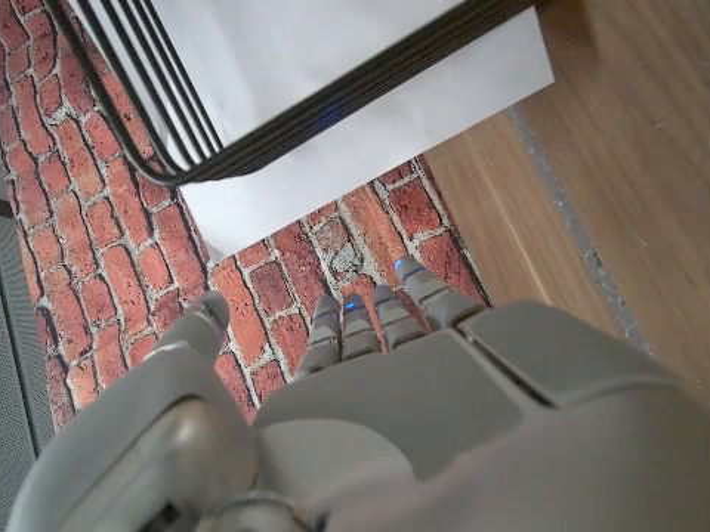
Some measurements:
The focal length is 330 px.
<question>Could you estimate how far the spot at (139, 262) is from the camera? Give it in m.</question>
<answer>0.607 m</answer>
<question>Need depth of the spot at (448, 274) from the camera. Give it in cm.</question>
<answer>55.4 cm</answer>
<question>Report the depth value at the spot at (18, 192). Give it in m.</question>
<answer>0.643 m</answer>
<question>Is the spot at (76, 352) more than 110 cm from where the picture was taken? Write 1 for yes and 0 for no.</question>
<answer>0</answer>
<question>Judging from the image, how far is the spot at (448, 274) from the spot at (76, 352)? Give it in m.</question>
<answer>0.724 m</answer>
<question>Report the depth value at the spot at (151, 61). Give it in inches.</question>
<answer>6.6 in</answer>
